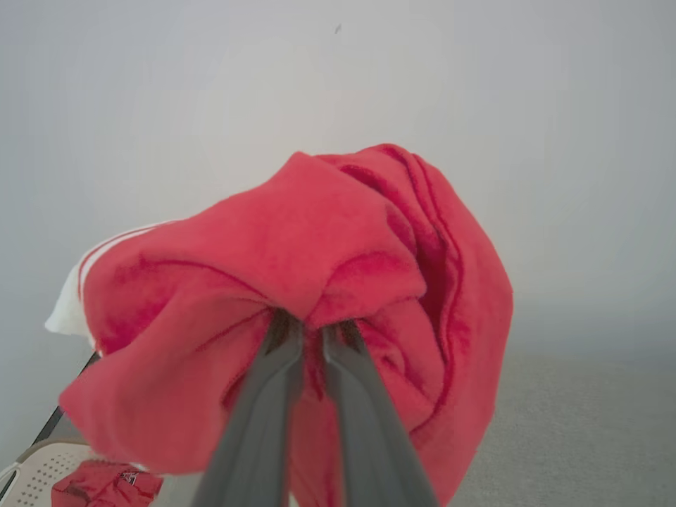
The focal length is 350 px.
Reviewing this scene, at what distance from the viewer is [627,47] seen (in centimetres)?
36.7

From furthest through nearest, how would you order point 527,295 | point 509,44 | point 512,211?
1. point 527,295
2. point 512,211
3. point 509,44

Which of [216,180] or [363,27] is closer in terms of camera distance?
[363,27]

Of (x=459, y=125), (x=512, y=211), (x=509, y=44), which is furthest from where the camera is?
(x=512, y=211)

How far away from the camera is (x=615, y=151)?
1.439 ft

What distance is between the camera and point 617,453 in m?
0.377

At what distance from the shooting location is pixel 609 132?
1.393 ft

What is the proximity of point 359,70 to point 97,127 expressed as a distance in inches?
15.79

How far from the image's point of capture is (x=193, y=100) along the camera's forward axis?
1.520 feet

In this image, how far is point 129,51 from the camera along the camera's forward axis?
42.9 centimetres

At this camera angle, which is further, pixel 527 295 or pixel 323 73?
pixel 527 295

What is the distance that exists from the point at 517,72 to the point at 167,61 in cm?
41.9

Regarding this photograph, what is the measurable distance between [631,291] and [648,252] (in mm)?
89

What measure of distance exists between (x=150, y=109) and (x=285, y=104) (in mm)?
199

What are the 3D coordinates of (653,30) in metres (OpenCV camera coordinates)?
(0.320, -0.227, 0.353)

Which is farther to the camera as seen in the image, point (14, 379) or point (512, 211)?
point (14, 379)

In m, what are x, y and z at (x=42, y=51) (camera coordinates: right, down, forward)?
(-0.400, -0.275, 0.439)

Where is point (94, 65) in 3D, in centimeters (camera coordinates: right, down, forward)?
(-32.7, -25.4, 44.6)

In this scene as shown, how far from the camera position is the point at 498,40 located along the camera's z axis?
1.242 feet

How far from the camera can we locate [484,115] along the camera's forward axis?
0.432 m

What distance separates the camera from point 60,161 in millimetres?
524

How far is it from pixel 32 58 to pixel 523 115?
65.4 cm

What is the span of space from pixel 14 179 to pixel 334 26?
22.55 inches
